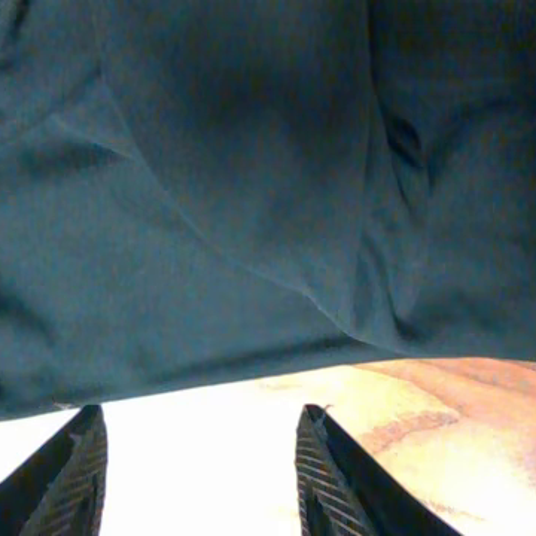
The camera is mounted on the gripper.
### What's the left-right and up-down distance between where the gripper is pointing and the black garment at (99, 200)? Answer in a sentence.
Slide 4cm to the left and 2cm up.

### Robot, how far forward along the approach axis is the black garment at (99, 200) from your fingertips? Answer in a sentence.
That'd be 11cm.

